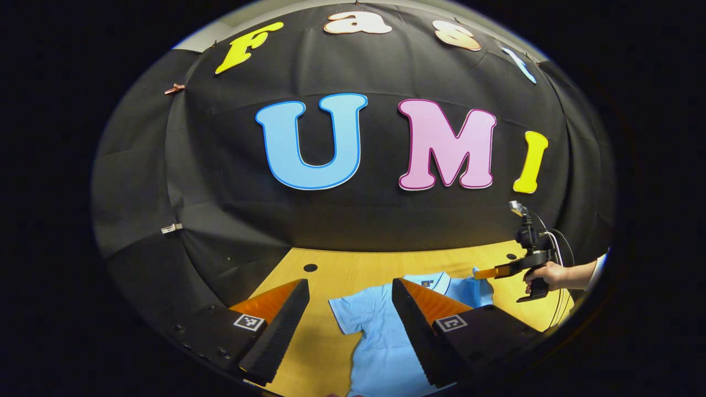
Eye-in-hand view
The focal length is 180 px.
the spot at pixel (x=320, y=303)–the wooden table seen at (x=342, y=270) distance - 18.0 cm
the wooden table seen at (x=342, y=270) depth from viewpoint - 59.8 cm
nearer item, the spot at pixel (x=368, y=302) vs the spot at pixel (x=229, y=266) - The spot at pixel (x=368, y=302)
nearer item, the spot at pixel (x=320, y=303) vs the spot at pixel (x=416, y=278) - The spot at pixel (x=320, y=303)
